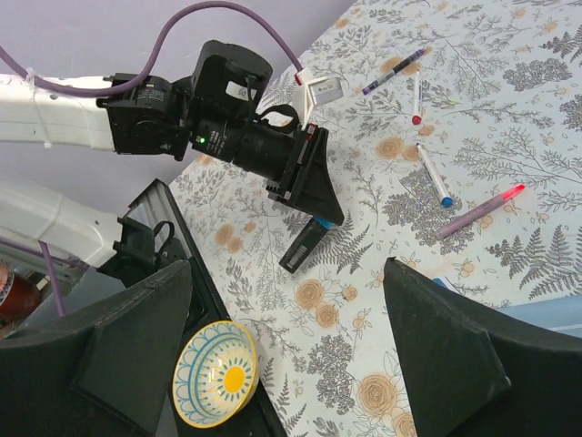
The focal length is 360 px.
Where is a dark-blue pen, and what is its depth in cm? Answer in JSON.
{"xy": [393, 73], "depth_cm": 58.6}
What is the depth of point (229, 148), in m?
0.390
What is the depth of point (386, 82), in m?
0.587
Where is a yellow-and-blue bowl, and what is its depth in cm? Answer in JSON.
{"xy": [215, 373], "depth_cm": 46.9}
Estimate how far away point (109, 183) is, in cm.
78.4
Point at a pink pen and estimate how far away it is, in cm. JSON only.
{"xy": [479, 211], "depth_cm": 39.7}
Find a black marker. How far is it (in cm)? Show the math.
Location: (309, 244)
Edges: (284, 269), (323, 219)
Apparent size = √((323 - 284)² + (269 - 219)²) = 63 px
Real size ≈ 8.3 cm
Distance = focal length · real size / apparent size = 360 · 8.3 / 63 = 47.4 cm
